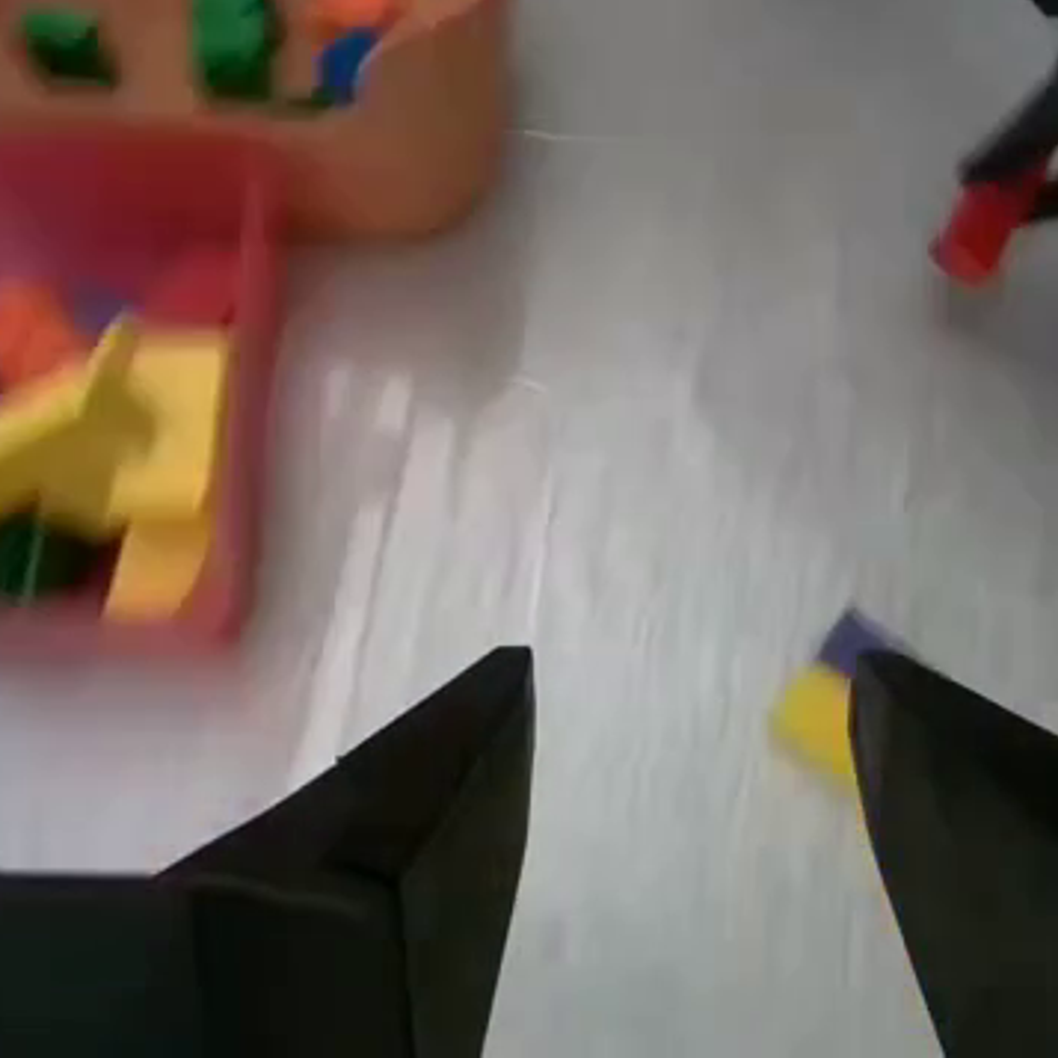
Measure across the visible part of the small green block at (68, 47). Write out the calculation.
True span ~ 3.4 cm
Edges: (25, 47), (102, 47)
Apparent span = 102 - 25 = 77 px
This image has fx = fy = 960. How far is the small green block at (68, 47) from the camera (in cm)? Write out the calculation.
Depth = focal length * true span / apparent span = 960 * 3.4 / 77 = 42.4 cm
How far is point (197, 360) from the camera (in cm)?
31.0
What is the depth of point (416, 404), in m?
0.380
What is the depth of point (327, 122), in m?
0.332
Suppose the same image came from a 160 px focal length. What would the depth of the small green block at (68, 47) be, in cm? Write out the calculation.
Depth = focal length * true span / apparent span = 160 * 3.4 / 77 = 7.1 cm
